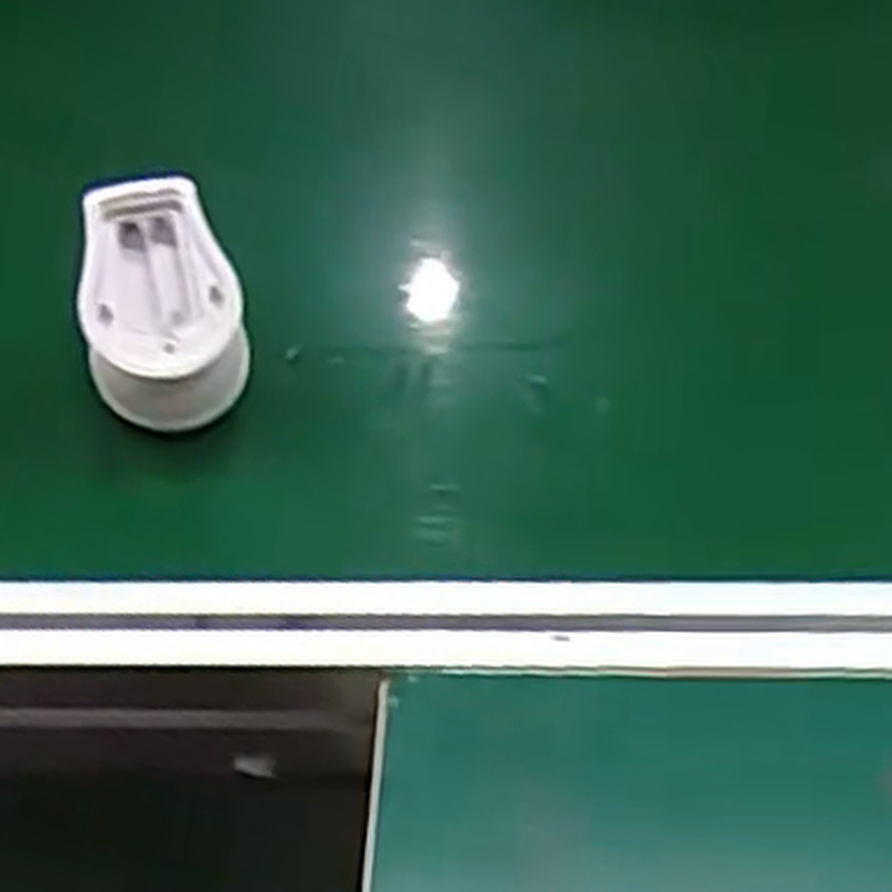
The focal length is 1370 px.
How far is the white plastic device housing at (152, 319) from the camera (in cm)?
55.5
